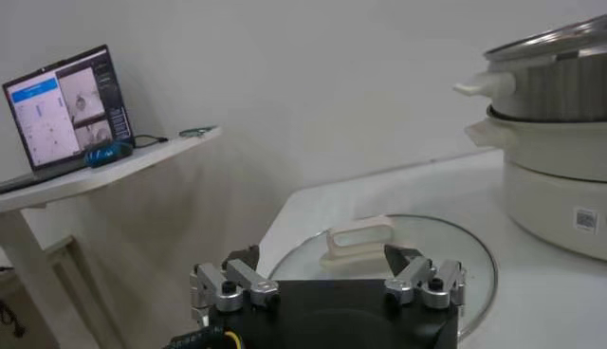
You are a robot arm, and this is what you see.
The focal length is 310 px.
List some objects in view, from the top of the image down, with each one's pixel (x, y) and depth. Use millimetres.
- glass pot lid: [588, 37], 252 mm
- white electric steamer pot: [547, 91], 287 mm
- laptop: [63, 110], 796 mm
- white side table: [22, 249], 717 mm
- glass pot lid: [356, 251], 389 mm
- white side table: [548, 296], 288 mm

